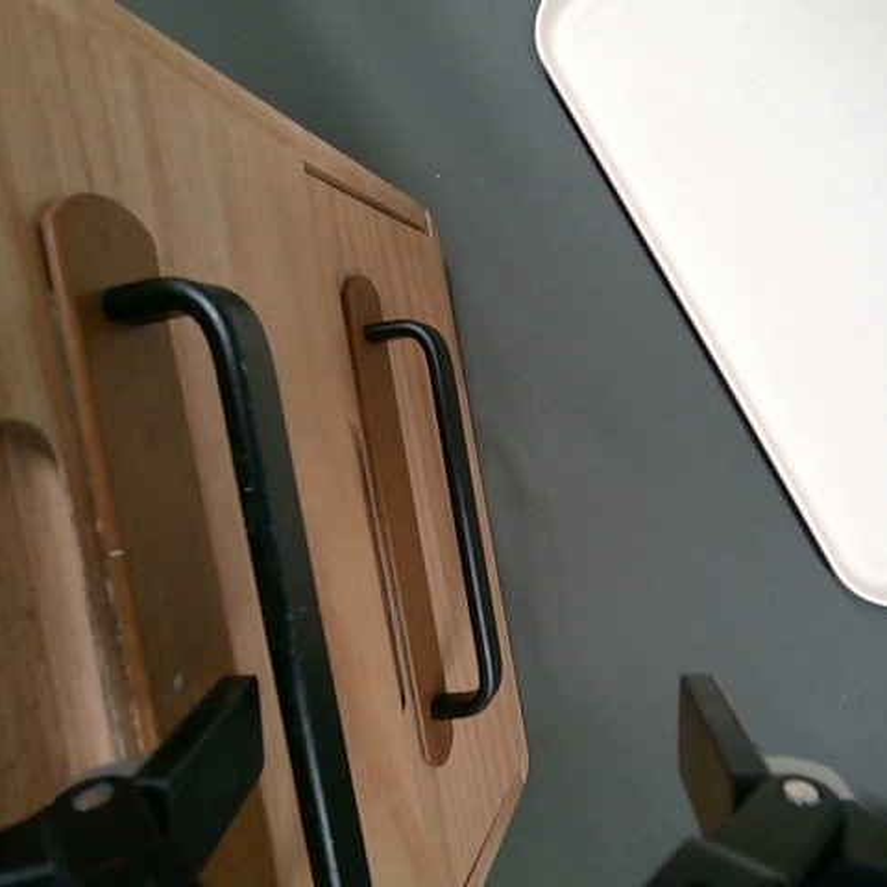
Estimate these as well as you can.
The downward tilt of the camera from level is 70 degrees.
